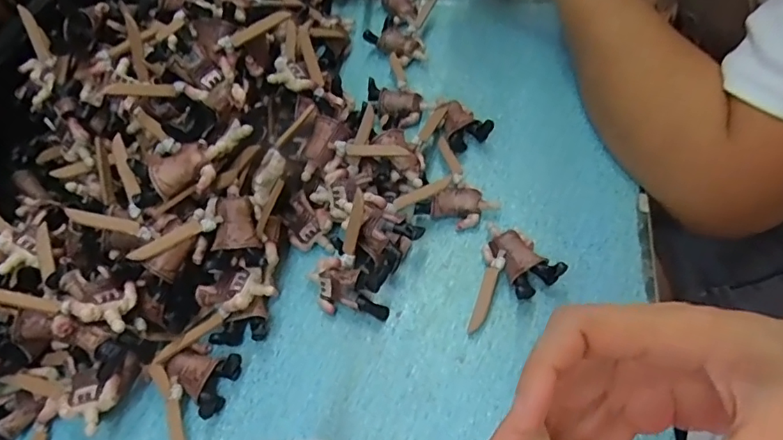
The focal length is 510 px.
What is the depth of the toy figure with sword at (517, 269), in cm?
33.8
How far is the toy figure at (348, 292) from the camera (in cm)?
33.8
